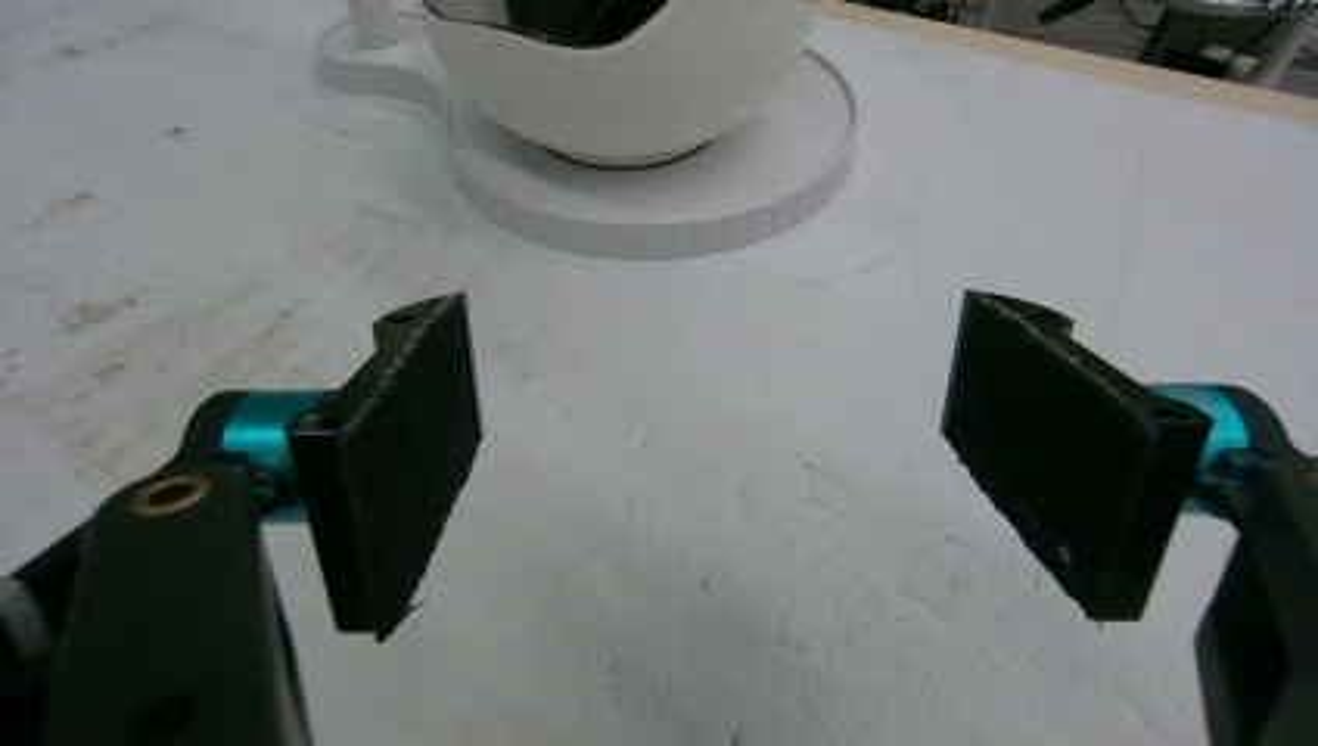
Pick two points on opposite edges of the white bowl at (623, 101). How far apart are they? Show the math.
True size ≈ 10.3 cm
Opposite edges: (455, 83), (775, 83)
Size in pixels = 775 − 455 = 320 px
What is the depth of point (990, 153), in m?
0.271
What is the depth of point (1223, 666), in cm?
6.8
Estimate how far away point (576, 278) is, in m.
0.226
